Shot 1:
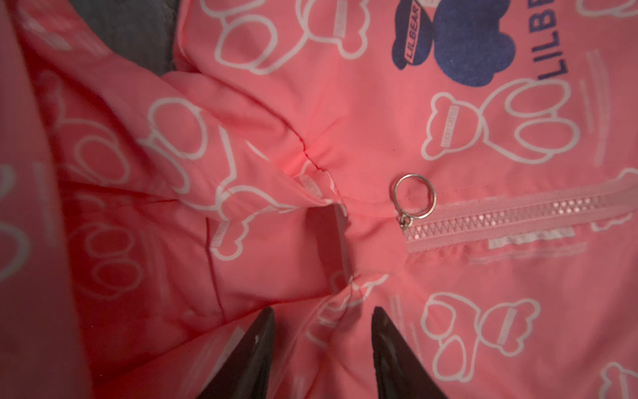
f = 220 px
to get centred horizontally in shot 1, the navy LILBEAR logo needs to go left.
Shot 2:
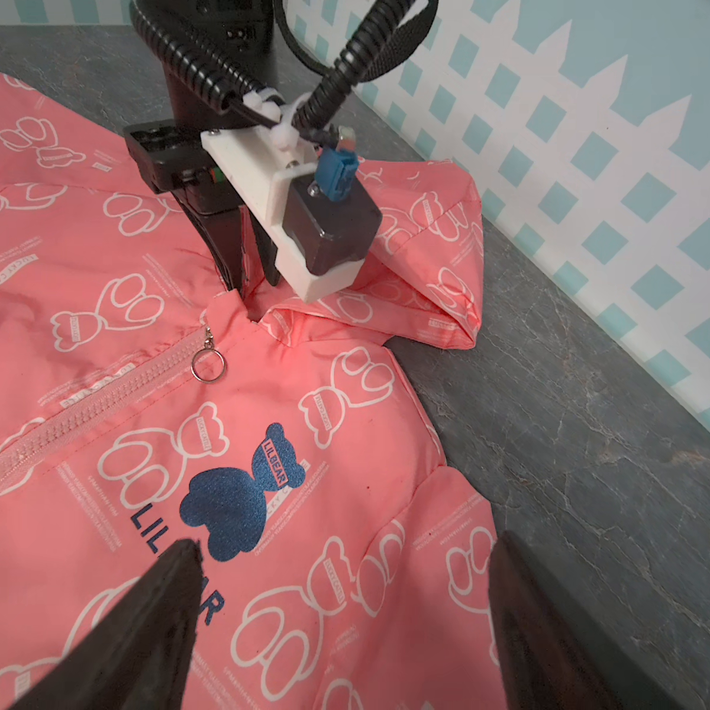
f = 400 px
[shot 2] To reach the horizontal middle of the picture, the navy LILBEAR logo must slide right.
